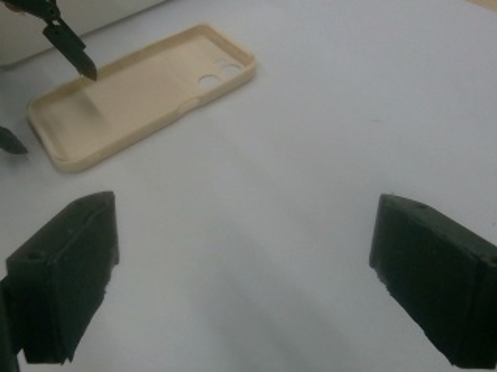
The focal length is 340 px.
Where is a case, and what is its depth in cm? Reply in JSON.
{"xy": [140, 87], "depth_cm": 26.6}
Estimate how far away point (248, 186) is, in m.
0.211
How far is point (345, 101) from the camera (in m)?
0.246
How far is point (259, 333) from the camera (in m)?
0.163
